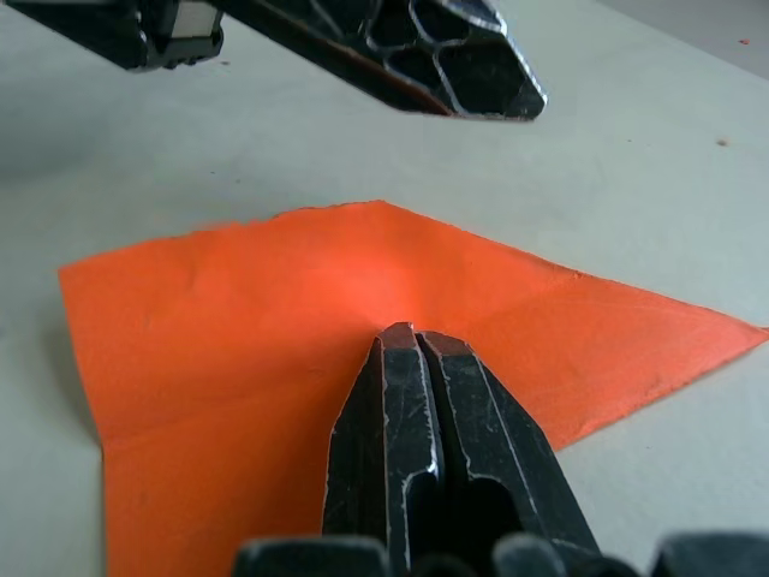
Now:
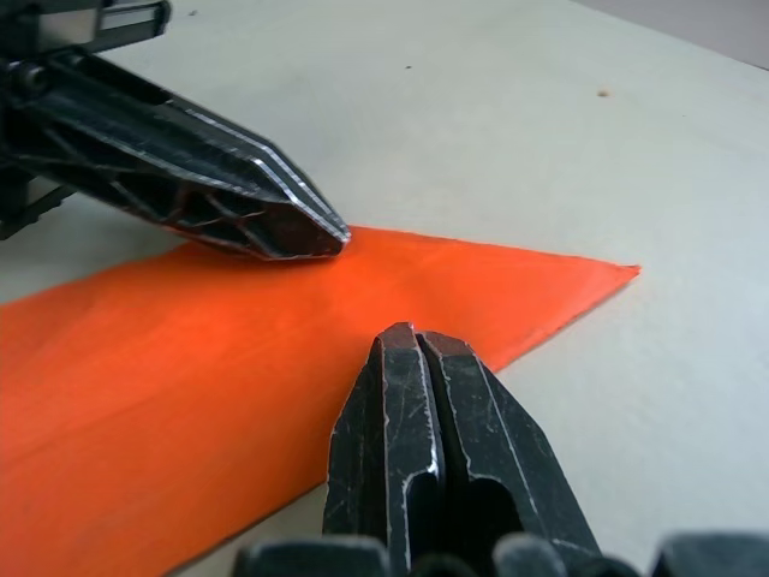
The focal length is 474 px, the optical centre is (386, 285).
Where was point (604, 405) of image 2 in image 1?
[736, 479]
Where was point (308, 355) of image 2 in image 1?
hidden
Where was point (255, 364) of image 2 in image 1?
hidden
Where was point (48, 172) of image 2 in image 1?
moved
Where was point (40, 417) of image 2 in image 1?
[149, 396]
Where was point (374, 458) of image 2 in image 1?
on the gripper
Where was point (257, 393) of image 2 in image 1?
hidden
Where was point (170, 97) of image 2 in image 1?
moved
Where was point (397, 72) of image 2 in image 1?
hidden
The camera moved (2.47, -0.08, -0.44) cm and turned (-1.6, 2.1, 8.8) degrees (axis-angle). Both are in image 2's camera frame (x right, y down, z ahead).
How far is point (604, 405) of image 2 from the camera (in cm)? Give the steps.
In image 1: (736, 479)
Lens distortion: small
Corrected for the turn = (736, 479) rotated by (1.6, -2.1, -8.8) degrees = (730, 407)
Parallax in x = 730 − 604 = 126 px
Pixels from centre = 730 − 386 = 344 px
Depth = (focal length × move right − pixels from centre × move ahead) / parallax = (474 × 2.47 − 344 × (-0.44)) / 126 = (1170.78 − (-151.36)) / 126 = 1322.14 / 126 = 10.5 cm
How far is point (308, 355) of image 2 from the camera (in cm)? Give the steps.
In image 1: hidden, so can't triangulate
Depth ≈ 10.6 cm
